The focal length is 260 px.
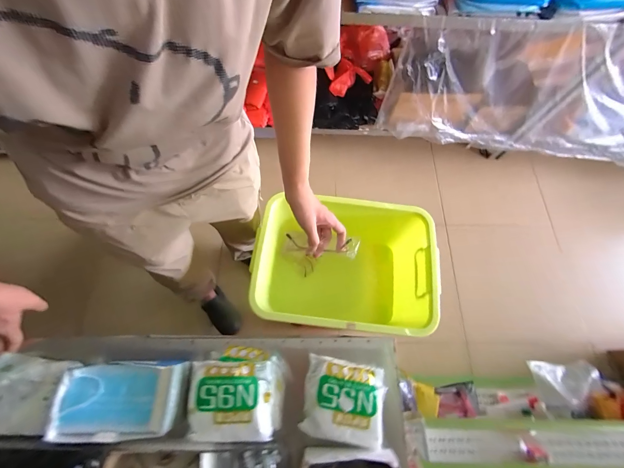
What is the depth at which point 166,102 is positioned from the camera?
27.6cm

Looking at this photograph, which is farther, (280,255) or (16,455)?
(280,255)

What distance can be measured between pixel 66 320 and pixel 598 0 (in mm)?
2337

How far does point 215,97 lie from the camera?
11.78 inches

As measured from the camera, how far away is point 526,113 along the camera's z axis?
132.7cm

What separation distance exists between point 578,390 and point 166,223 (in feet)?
5.277

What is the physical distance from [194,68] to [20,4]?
0.376ft

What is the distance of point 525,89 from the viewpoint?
1242 mm

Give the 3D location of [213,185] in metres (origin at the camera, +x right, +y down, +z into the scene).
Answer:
(-0.221, -0.109, 0.589)

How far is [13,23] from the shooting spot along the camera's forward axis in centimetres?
18.4

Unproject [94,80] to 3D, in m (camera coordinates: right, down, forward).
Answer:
(-0.195, -0.138, 0.236)

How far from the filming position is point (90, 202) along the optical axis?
0.485 metres

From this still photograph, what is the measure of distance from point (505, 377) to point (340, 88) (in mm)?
1548

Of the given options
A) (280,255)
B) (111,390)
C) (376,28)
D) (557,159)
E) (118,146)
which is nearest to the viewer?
(118,146)

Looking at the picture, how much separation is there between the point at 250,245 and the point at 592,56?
5.217ft

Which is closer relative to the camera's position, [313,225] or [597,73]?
[313,225]

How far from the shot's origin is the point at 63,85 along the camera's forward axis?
0.762ft

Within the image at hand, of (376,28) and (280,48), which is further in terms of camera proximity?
(376,28)

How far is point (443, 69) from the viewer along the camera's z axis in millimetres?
1085

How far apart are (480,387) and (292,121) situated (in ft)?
4.226

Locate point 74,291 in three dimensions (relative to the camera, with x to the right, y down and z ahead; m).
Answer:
(-1.061, 0.255, 1.174)

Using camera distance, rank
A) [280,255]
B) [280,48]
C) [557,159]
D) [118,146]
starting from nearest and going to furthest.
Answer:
[118,146], [280,48], [280,255], [557,159]

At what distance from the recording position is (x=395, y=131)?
1.446 meters
